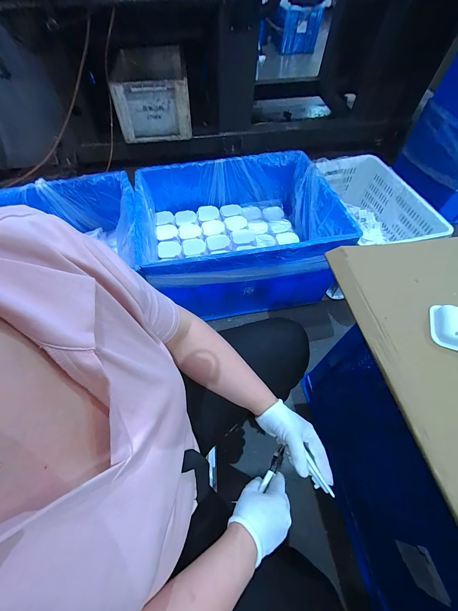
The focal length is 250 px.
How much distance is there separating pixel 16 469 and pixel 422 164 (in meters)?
1.672

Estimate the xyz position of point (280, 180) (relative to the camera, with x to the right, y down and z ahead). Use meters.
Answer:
(0.209, -0.521, 1.106)

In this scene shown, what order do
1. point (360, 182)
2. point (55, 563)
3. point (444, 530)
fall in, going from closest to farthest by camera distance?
1. point (55, 563)
2. point (444, 530)
3. point (360, 182)

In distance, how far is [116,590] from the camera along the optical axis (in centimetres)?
17.1

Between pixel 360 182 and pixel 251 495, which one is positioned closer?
pixel 251 495

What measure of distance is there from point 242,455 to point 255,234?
2.781ft

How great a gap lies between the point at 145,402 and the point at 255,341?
1.108ft

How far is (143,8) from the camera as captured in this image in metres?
0.908

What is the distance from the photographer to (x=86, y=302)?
0.683 feet

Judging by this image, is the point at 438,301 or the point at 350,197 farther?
the point at 350,197

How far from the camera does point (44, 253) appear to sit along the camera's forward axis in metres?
0.201

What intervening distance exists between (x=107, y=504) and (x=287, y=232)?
1101 mm

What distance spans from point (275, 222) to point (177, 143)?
739 mm

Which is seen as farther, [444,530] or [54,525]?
[444,530]

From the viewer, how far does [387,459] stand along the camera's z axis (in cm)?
63.3

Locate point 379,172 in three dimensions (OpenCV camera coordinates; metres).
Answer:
(0.598, -0.531, 1.086)

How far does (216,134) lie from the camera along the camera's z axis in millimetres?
1413

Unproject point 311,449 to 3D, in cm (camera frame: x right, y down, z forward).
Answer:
(13.6, 24.3, 42.2)

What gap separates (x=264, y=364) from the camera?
560mm

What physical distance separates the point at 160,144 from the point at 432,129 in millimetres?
1306

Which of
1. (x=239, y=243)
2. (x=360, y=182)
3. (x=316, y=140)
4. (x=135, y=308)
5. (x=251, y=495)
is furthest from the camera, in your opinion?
(x=316, y=140)

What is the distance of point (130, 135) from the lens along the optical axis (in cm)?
141.1

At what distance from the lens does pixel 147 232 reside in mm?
853
